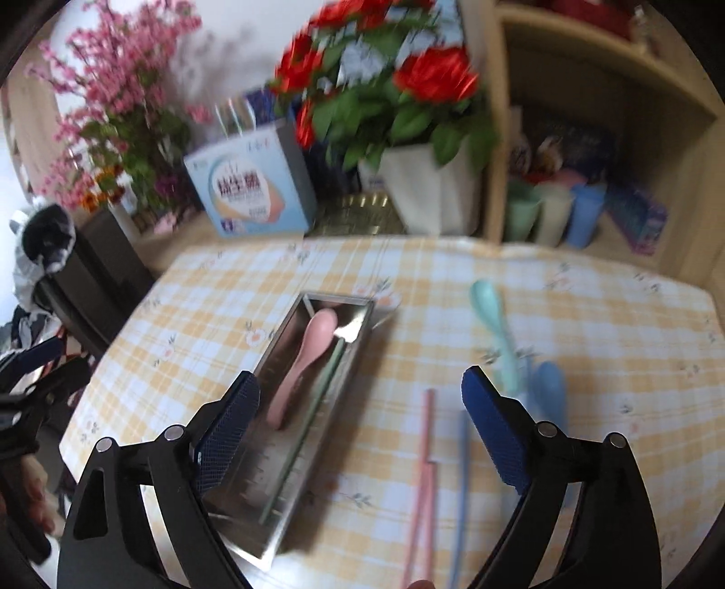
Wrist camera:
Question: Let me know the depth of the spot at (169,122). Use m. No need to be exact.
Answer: 0.61

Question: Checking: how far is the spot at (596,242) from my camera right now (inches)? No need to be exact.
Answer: 15

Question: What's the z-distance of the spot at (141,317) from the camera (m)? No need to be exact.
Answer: 0.45

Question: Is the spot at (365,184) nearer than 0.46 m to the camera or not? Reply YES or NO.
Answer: NO.

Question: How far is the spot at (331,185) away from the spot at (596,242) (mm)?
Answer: 601

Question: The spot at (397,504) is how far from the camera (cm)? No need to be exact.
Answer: 19

